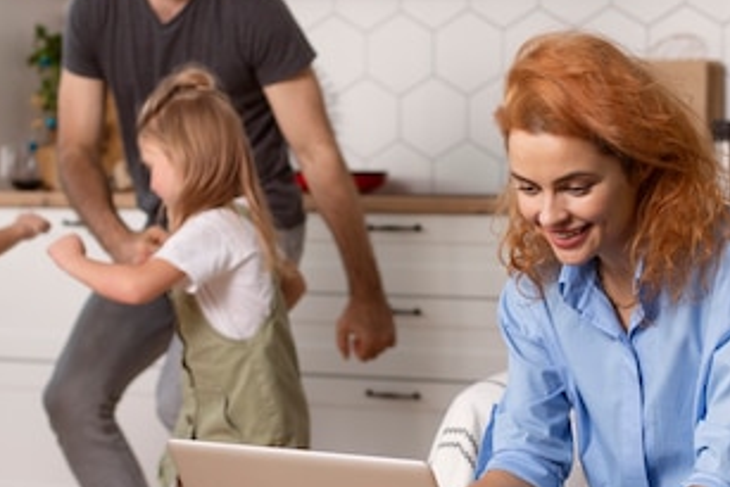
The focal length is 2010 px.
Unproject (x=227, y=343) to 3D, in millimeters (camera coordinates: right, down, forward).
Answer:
(-232, 168, 3373)

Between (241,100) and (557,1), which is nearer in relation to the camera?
(241,100)

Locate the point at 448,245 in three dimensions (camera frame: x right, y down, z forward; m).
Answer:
(0.19, 0.01, 4.55)

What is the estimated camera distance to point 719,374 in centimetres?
209

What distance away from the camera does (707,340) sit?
2.14m

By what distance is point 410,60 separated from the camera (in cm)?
517

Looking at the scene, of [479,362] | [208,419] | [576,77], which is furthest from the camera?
[479,362]

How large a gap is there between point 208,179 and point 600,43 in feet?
4.31

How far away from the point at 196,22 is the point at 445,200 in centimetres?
100

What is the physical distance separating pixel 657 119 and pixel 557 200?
5.4 inches

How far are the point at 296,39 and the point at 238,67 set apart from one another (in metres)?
0.12

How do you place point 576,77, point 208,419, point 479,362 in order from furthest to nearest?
point 479,362
point 208,419
point 576,77

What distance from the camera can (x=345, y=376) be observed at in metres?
4.66

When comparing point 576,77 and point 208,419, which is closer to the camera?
point 576,77

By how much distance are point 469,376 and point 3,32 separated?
1.70 metres

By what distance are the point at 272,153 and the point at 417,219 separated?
839 millimetres

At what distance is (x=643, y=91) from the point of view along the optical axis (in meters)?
2.11

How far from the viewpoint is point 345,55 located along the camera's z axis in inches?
207

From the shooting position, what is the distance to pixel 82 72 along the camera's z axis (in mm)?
3898

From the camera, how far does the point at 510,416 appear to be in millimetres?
2300

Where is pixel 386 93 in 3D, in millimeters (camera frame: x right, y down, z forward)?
(55, -387, 5197)

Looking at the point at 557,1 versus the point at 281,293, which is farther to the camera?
the point at 557,1

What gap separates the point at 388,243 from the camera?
15.2ft
